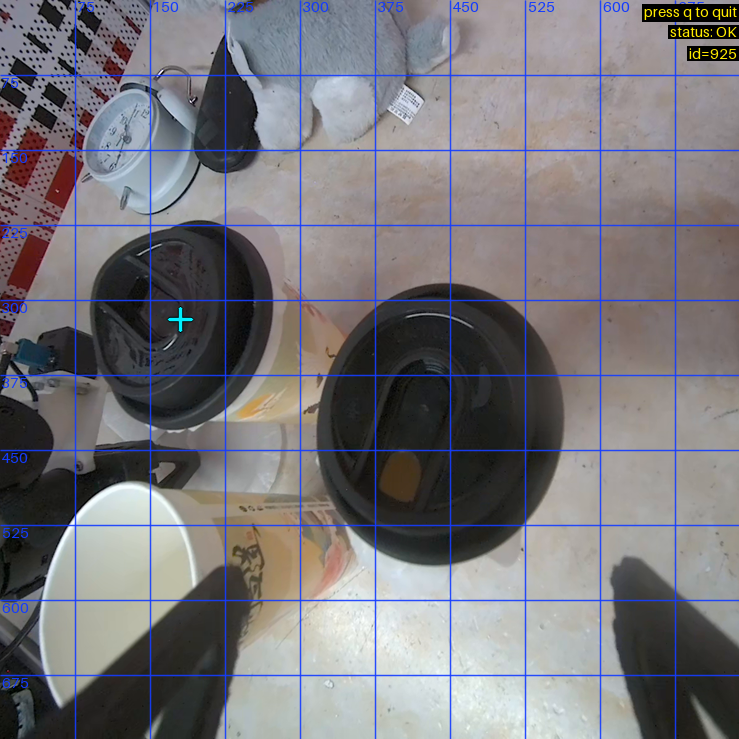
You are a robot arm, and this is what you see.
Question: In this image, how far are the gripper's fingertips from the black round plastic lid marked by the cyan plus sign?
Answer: 14.6 centimeters

